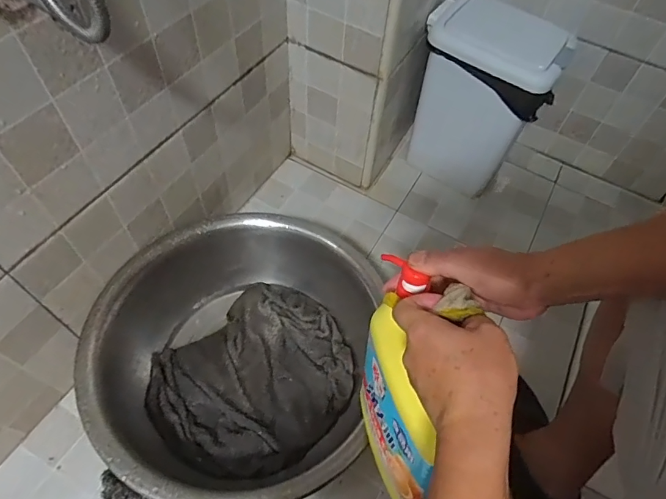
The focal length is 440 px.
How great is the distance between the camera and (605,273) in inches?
15.46

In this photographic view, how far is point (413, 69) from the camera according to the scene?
990 mm

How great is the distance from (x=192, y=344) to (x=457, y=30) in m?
0.748

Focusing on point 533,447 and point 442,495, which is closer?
point 442,495

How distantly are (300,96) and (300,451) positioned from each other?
67.7 centimetres

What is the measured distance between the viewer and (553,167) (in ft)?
3.652

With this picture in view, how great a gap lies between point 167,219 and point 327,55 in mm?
424

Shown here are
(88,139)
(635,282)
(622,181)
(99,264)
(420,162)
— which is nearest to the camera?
(635,282)

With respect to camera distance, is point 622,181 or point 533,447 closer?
point 533,447

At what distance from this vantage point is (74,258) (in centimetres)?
62.0

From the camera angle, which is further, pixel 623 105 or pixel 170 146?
pixel 623 105

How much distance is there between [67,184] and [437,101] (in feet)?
2.679

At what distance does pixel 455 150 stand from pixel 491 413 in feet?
3.227

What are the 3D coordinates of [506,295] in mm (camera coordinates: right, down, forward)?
(160, 43, 400)

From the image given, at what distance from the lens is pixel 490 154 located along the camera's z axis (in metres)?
1.151

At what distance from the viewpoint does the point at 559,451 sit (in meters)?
0.573

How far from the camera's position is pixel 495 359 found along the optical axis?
1.017 feet

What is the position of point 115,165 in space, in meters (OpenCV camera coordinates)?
(-0.292, -0.113, 0.610)

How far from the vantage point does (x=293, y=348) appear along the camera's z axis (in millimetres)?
792

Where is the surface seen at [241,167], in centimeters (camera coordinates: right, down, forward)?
(-18.6, -16.8, 91.9)

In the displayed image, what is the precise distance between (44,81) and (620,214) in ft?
3.616

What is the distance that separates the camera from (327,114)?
95.7cm

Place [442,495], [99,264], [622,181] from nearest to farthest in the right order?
1. [442,495]
2. [99,264]
3. [622,181]
